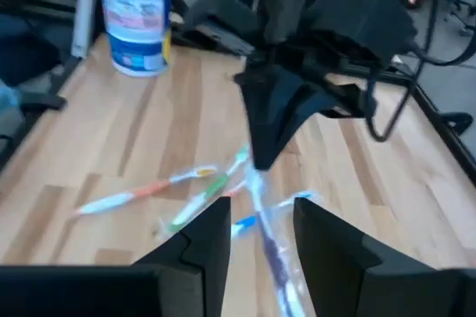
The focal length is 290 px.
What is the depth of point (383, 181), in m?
0.471
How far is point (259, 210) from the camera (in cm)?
37.5
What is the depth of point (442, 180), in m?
0.501
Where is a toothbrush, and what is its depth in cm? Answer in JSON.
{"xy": [118, 199], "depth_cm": 35.6}
